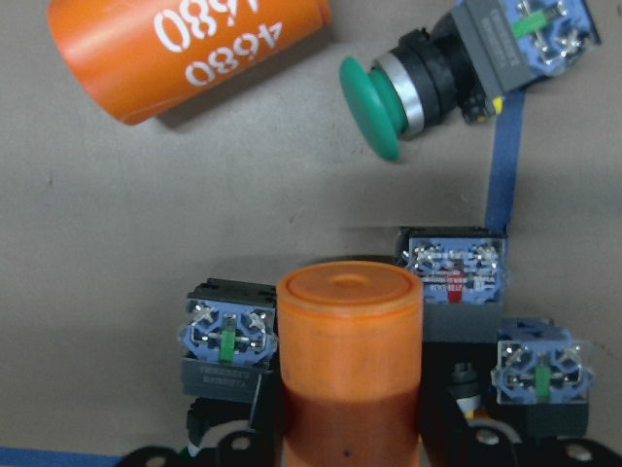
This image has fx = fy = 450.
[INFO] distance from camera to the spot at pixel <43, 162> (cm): 18.7
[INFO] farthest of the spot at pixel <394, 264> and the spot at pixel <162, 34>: spot at pixel <394, 264>
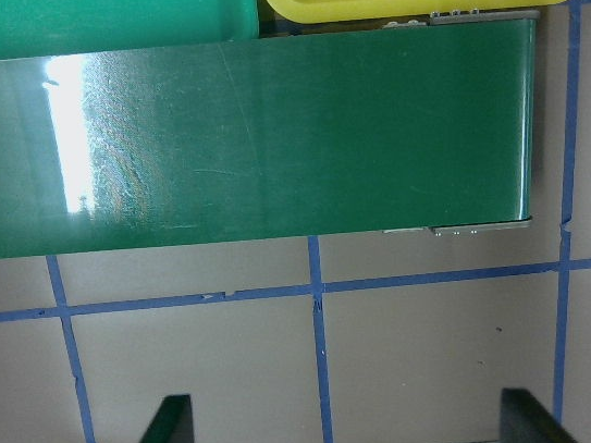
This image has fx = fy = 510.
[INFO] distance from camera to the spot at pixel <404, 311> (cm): 49.3
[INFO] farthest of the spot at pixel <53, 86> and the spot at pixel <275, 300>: spot at pixel <275, 300>
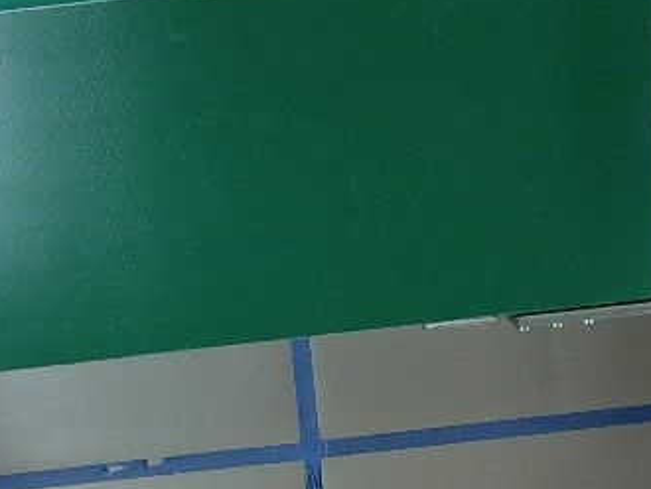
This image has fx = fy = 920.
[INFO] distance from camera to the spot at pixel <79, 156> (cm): 38.2
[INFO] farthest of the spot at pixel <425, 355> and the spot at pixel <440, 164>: spot at pixel <425, 355>
